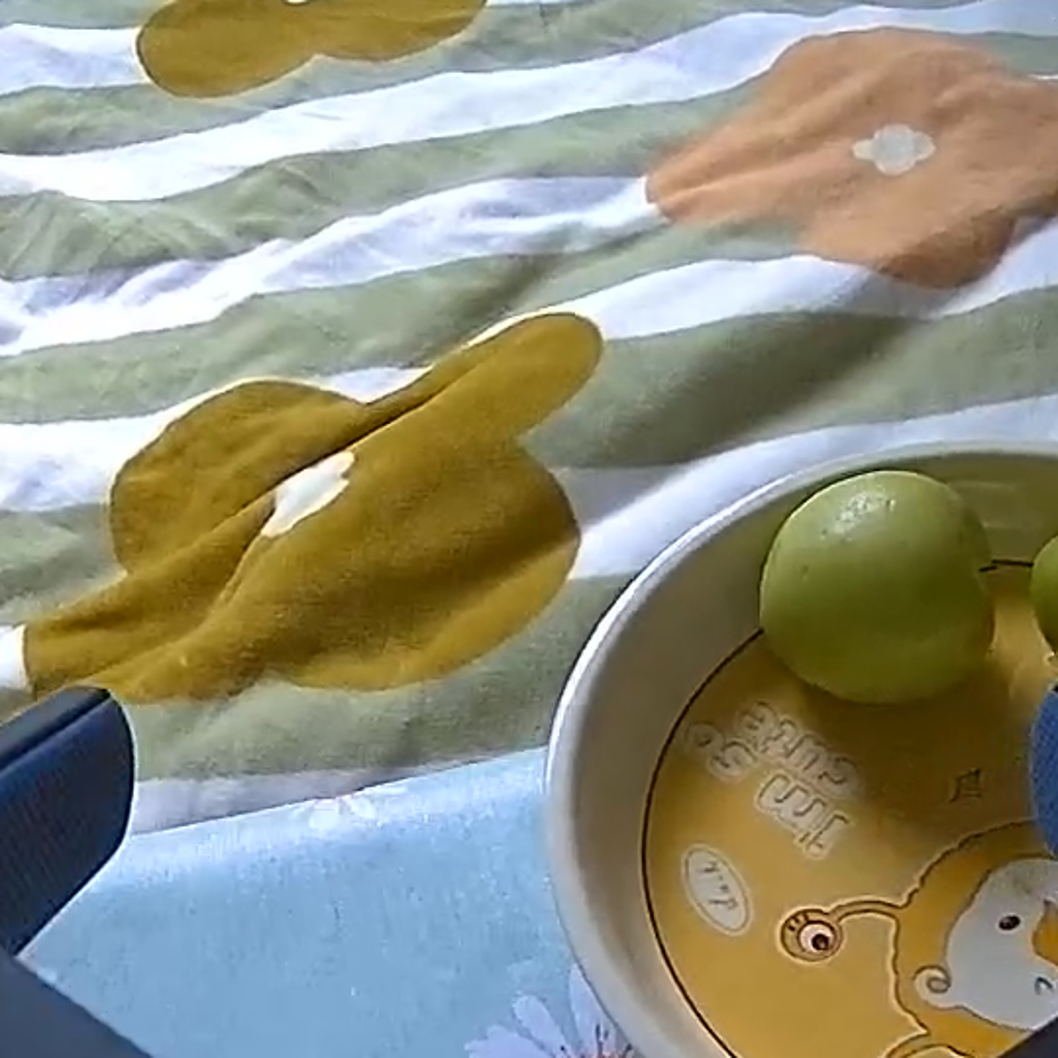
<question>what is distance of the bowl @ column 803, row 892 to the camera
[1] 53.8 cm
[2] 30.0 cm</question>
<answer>2</answer>
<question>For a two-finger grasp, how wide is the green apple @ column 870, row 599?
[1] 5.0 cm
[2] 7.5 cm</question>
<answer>1</answer>
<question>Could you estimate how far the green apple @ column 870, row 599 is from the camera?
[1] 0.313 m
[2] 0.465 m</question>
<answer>1</answer>
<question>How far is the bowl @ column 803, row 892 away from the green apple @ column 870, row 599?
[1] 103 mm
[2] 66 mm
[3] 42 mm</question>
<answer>2</answer>
